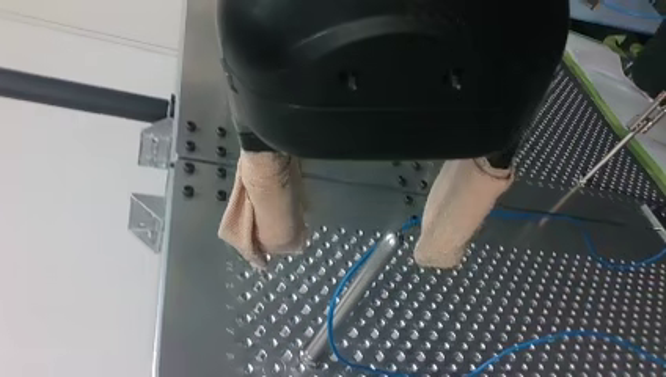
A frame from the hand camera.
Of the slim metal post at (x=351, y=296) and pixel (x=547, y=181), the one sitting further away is pixel (x=547, y=181).
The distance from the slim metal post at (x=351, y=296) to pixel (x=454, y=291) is 20.8 centimeters.
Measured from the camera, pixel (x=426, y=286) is 47.6 centimeters away.
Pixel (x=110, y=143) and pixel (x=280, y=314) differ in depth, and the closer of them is pixel (x=280, y=314).
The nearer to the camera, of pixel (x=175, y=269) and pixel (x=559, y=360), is pixel (x=175, y=269).
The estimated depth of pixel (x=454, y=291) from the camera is 48.3 centimeters.
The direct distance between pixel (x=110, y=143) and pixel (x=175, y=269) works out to 81.0 centimeters.
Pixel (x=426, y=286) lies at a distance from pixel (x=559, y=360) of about 15.0 centimeters.
